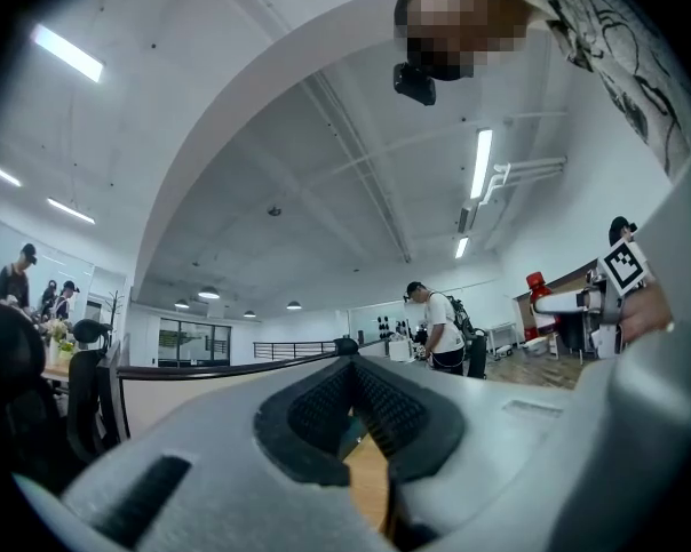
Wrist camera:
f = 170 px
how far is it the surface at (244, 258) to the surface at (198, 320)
3.30 m or so.
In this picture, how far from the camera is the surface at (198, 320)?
That's 5.22 m.
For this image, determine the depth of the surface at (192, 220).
2.95 m.
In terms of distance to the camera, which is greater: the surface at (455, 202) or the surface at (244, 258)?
the surface at (244, 258)
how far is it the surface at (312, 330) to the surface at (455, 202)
6.05 m
